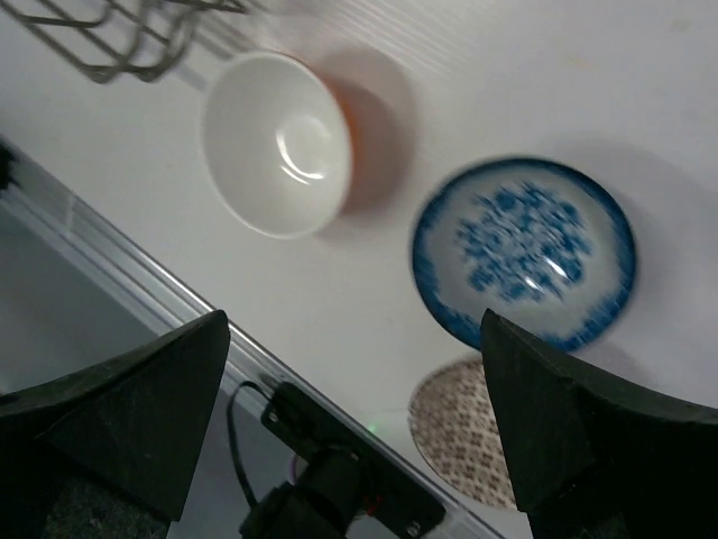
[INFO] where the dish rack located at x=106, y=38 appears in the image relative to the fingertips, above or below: Above.
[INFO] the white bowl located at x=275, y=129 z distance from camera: 32.5 centimetres.
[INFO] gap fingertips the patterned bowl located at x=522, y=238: 16.8 centimetres.
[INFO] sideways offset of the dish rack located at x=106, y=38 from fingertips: Left by 22.1 centimetres.
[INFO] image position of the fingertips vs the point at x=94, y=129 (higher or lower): Lower.
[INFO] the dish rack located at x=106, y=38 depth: 37.3 centimetres.
